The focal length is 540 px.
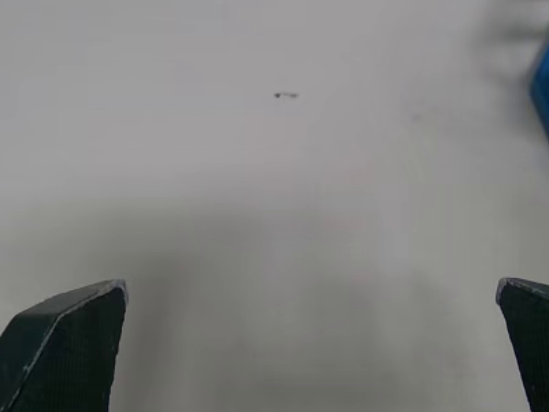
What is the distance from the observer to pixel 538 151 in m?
0.204

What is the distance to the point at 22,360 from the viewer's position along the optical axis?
6.5cm

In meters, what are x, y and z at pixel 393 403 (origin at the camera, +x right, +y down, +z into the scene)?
(0.031, 0.051, 0.138)

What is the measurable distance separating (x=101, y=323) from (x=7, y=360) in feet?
0.077

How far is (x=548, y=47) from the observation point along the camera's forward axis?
0.226 metres

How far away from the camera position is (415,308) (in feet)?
0.518

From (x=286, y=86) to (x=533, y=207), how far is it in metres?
0.109

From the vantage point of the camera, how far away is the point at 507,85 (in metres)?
0.227

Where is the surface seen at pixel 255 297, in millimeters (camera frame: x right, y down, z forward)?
(-6, 28, 167)

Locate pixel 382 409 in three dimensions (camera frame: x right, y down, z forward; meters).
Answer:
(0.028, 0.053, 0.137)

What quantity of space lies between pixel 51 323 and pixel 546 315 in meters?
0.075

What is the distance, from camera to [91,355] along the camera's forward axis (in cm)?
8.2

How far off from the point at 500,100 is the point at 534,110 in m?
0.013

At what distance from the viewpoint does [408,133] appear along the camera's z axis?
0.698ft

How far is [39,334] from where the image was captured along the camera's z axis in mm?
69

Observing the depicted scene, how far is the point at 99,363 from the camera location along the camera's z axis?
85 mm
